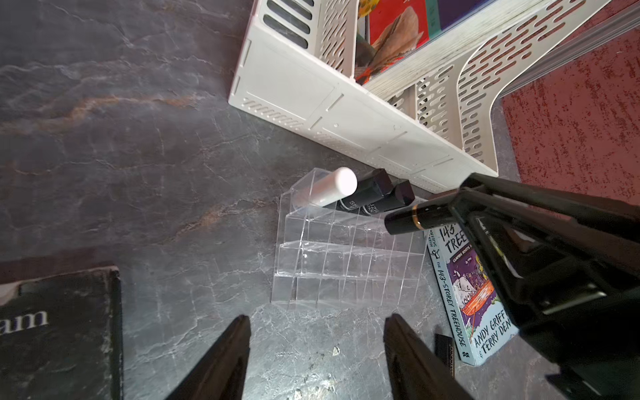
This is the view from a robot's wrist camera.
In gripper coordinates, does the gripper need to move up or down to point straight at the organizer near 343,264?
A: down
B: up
A
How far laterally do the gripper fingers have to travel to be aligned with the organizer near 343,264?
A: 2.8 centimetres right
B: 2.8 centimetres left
A
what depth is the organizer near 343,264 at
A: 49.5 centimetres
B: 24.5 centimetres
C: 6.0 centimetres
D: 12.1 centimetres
B
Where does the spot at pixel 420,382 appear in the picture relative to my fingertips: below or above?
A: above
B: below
B
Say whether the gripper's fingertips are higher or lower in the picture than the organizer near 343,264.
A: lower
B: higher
A
